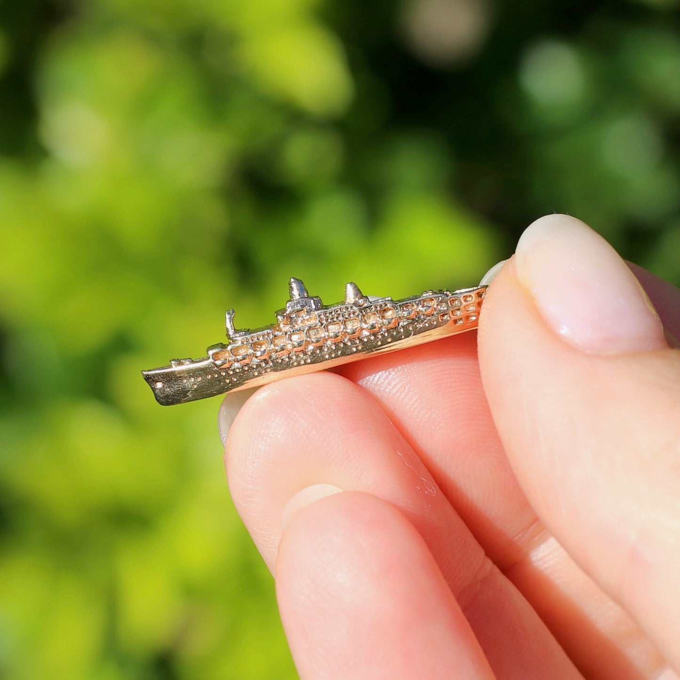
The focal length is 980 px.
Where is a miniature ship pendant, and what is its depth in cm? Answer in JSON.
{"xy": [316, 340], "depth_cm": 8.4}
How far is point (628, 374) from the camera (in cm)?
6.9
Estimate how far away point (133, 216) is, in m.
0.106
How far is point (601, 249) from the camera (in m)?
0.074
